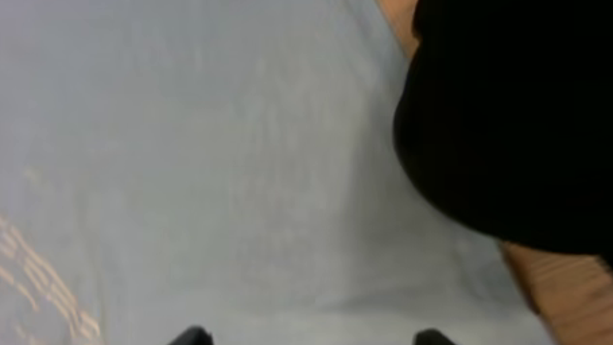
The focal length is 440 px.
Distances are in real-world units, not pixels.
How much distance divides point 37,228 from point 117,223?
5.9 centimetres

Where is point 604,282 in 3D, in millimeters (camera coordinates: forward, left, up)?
(166, -116, -43)

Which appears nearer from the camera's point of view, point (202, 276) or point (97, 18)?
point (97, 18)

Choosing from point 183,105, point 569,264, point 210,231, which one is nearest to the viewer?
point 569,264

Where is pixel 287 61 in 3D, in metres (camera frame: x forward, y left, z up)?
(0.170, 0.007, 0.043)

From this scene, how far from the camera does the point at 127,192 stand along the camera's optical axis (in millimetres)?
219

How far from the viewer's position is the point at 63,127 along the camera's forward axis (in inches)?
8.48

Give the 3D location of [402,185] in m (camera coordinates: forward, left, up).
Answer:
(0.175, -0.038, -0.005)

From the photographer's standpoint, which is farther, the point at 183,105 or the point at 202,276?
the point at 202,276

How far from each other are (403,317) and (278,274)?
0.206 feet

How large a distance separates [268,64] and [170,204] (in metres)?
0.088

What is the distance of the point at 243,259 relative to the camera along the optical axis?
0.214 m

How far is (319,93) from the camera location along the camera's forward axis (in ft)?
0.561

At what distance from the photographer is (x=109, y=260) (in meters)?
0.243

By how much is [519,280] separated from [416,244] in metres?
0.044

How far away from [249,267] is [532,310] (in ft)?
0.422

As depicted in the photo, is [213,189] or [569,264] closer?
[569,264]

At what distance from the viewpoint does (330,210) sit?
189 mm

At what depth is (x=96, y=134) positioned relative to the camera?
0.692ft

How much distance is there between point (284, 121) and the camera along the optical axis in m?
0.180

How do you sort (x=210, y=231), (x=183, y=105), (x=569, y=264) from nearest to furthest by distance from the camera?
(x=569, y=264) < (x=183, y=105) < (x=210, y=231)

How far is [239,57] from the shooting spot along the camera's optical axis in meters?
0.175

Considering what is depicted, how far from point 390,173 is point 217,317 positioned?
0.129 meters
